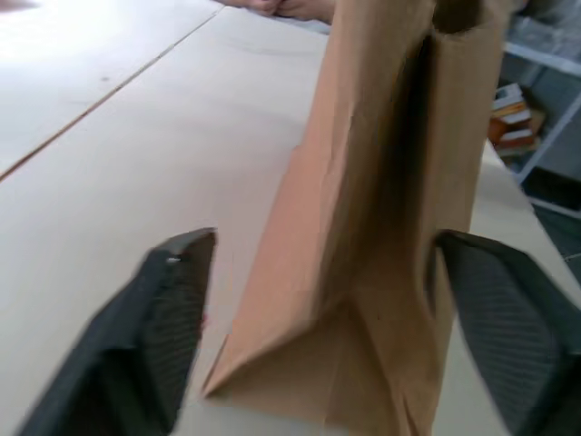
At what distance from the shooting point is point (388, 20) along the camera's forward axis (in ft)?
0.225

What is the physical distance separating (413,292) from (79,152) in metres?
0.218

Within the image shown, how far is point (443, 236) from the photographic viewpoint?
0.289ft

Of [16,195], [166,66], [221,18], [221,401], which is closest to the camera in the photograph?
[221,401]

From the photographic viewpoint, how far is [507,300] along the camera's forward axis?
7.0cm

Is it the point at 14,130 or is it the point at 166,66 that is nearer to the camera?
the point at 14,130

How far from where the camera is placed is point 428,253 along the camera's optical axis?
9.1cm

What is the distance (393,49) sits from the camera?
0.231ft

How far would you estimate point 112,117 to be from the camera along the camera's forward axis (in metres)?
0.259

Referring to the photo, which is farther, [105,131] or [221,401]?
[105,131]

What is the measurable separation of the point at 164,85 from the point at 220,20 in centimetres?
23.7

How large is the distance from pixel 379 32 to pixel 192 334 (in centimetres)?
7.4

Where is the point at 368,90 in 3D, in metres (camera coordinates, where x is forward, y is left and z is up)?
(0.073, -0.016, 0.025)

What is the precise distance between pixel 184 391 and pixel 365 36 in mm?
81

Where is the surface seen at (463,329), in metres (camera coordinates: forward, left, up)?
(0.084, -0.041, -0.027)

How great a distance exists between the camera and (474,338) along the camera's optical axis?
0.263 ft

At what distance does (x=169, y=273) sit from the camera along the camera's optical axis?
70 mm

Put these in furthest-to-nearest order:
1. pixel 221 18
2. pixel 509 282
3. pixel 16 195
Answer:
pixel 221 18 > pixel 16 195 > pixel 509 282

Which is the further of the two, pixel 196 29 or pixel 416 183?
pixel 196 29

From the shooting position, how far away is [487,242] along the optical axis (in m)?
0.082

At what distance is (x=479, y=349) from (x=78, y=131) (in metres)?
0.257

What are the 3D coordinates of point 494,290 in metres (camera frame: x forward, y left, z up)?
(0.074, -0.043, -0.016)
